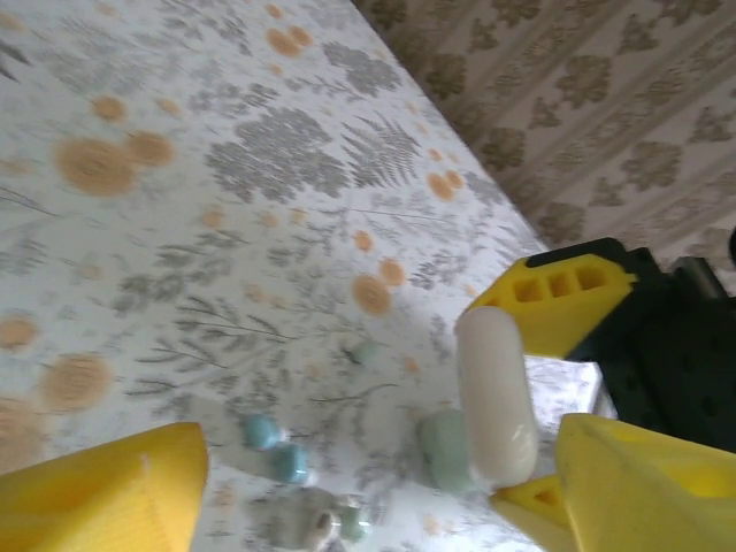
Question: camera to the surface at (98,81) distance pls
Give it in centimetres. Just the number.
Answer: 32.2

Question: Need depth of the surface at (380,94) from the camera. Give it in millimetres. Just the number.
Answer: 565

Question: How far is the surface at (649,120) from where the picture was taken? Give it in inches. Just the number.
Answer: 22.0

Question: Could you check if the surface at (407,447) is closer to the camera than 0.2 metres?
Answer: no

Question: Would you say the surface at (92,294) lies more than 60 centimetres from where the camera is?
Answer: no

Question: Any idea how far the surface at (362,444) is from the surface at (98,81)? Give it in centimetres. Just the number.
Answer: 32.2

